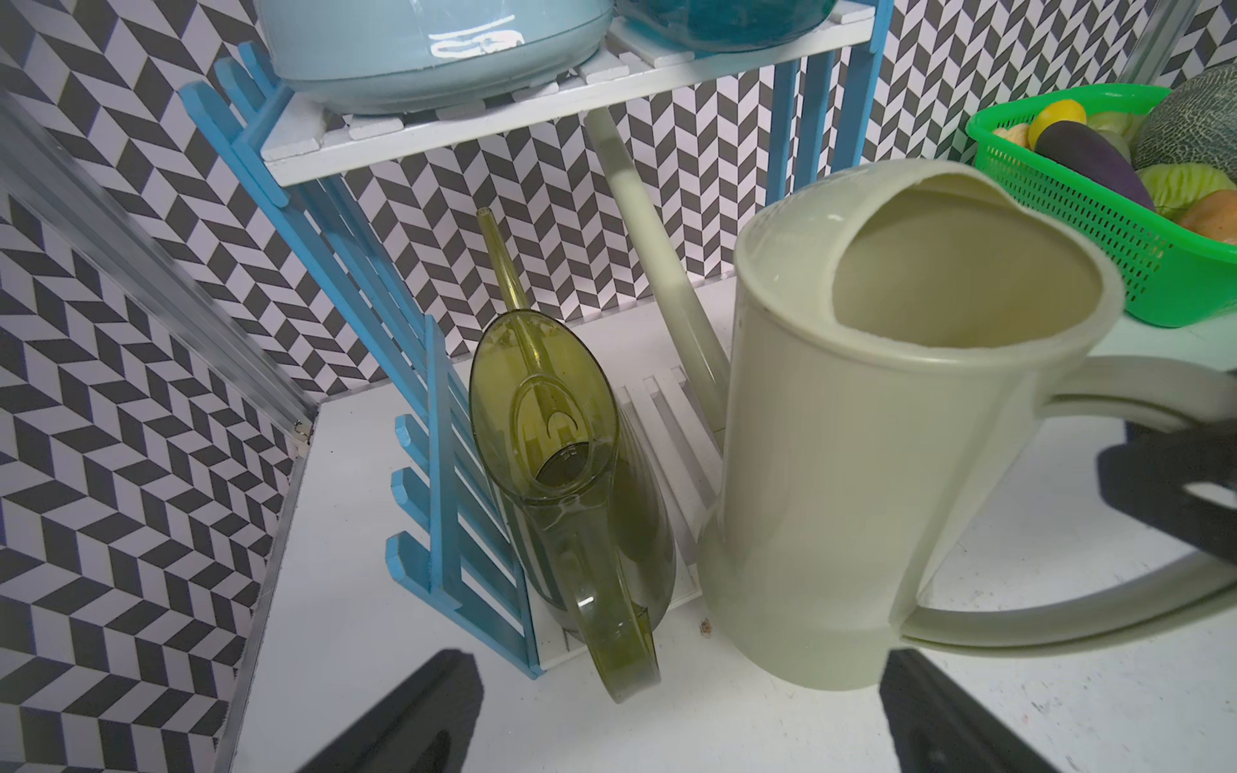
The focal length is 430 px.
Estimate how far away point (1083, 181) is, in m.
0.451
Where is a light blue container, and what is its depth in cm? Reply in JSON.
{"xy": [375, 57], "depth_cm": 12.6}
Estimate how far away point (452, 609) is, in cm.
19.1
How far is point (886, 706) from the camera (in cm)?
8.7
